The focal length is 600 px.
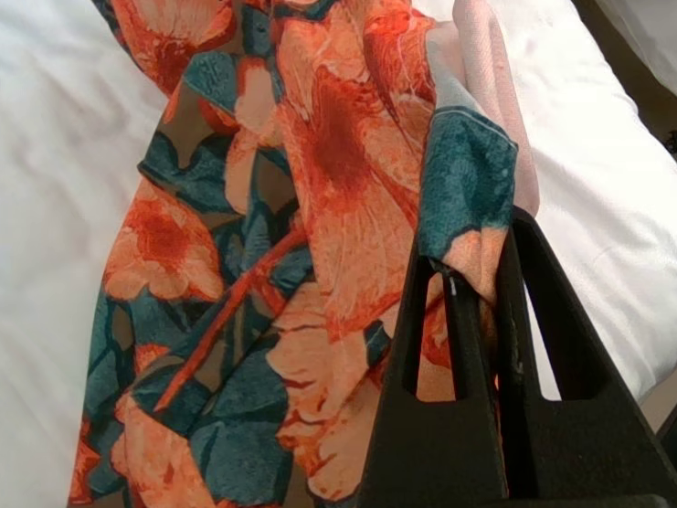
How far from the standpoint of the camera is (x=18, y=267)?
387 millimetres

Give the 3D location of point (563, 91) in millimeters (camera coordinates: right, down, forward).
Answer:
(213, -156, 540)

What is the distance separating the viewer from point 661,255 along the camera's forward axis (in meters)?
0.506

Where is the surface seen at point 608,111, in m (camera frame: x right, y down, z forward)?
(0.259, -0.137, 0.538)

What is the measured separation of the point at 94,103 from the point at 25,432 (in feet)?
0.703

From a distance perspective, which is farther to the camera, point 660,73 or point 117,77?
point 660,73

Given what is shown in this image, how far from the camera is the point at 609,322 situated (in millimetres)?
473

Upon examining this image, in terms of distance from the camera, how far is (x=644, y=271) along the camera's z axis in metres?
0.496

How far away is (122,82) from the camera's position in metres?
0.436

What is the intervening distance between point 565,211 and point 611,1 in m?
0.695

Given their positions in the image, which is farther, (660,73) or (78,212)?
(660,73)

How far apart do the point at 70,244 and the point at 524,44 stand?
0.430 metres

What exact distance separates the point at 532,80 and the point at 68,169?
0.398 meters

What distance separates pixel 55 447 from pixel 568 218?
16.16 inches

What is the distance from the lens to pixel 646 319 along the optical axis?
48.7 cm

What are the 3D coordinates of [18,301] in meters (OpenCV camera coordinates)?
(-0.190, 0.028, 0.382)

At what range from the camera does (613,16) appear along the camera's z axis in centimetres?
100.0

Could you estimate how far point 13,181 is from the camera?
0.399 meters

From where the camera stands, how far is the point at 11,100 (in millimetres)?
408

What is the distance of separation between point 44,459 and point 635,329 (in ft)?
1.449
